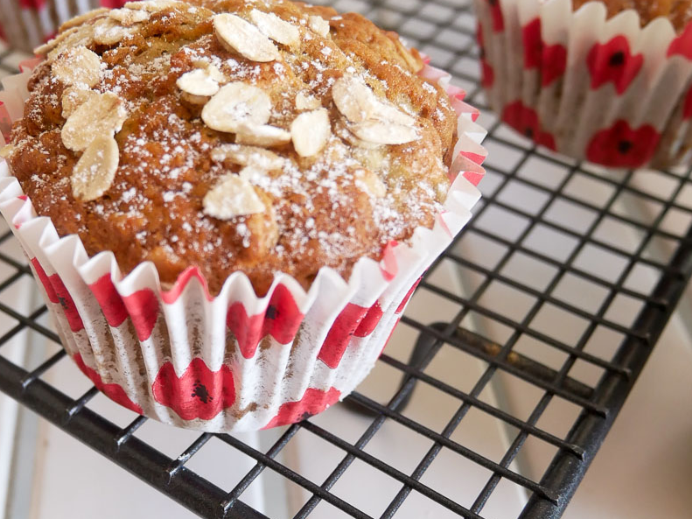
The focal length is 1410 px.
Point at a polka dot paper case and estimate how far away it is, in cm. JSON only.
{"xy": [206, 301], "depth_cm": 17.6}
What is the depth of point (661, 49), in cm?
23.0
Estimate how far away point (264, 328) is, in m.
0.183
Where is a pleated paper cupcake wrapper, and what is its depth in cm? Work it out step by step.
Position in the image: (227, 326)
Opposite edges: (43, 290), (394, 319)
Apparent size = √((394 - 43)² + (319 - 290)²) = 352 px
Real size ≈ 4.7 cm
Depth = focal length × real size / apparent size = 1410 × 4.7 / 352 = 18.8 cm
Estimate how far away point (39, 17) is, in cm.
27.7
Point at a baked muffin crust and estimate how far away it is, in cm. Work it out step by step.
Position in the image: (233, 136)
Opposite edges: (12, 129), (451, 148)
Apparent size = √((451 - 12)² + (148 - 129)²) = 439 px
Real size ≈ 5.9 cm
Depth = focal length × real size / apparent size = 1410 × 5.9 / 439 = 18.9 cm
